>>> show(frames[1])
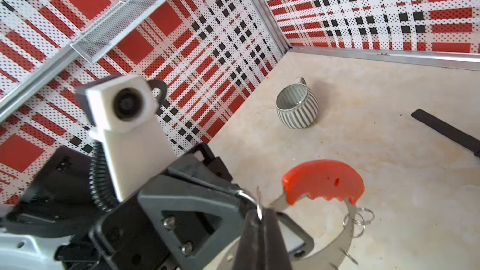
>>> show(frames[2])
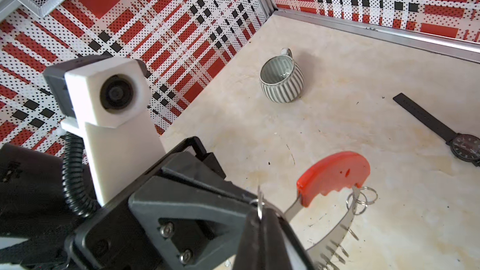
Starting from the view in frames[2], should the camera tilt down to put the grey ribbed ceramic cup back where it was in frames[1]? no
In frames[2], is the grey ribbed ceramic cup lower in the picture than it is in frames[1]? no
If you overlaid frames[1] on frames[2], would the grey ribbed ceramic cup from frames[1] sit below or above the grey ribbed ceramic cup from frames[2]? below
